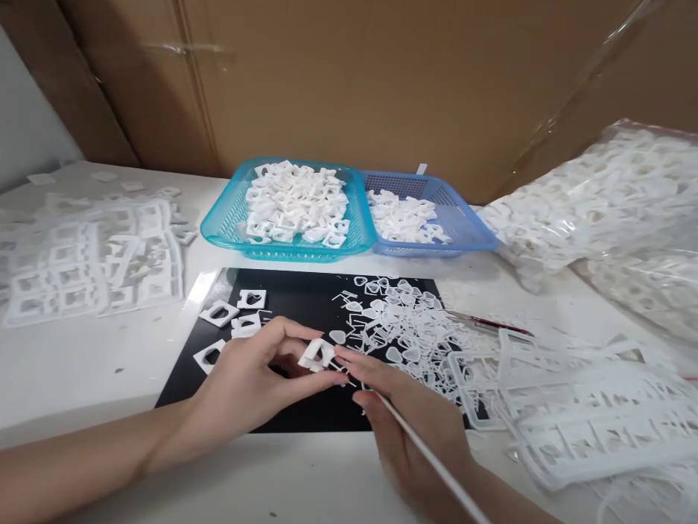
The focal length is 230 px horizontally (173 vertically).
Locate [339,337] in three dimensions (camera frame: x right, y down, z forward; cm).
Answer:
(-1.1, 11.1, 26.3)

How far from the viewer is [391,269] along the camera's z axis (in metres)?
0.348

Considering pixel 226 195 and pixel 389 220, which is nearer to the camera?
pixel 226 195

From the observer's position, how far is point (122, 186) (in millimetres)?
369

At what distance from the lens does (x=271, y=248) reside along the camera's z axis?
0.906 feet

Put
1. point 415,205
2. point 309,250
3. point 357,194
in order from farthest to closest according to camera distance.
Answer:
point 415,205 → point 357,194 → point 309,250

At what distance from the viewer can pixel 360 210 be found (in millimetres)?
350

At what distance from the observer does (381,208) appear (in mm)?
416

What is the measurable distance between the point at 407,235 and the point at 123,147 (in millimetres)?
564

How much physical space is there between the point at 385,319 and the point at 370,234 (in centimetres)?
14.4

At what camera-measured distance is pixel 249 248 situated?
0.896 feet

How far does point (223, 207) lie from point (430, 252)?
1.047ft

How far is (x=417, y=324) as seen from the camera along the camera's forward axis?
0.945 feet

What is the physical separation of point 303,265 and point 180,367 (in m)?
0.191

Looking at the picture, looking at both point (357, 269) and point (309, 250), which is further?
point (357, 269)

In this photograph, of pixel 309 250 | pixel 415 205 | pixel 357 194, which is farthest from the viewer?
pixel 415 205

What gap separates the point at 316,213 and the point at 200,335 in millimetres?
256

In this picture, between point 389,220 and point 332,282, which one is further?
point 389,220

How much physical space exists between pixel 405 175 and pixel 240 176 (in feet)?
1.048

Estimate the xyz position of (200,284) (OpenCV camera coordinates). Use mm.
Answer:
(-184, 37, 279)

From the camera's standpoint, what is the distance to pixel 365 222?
0.329 metres

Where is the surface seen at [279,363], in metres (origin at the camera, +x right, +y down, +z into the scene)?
(-0.063, 0.121, 0.210)

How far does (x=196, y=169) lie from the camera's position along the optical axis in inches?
17.73
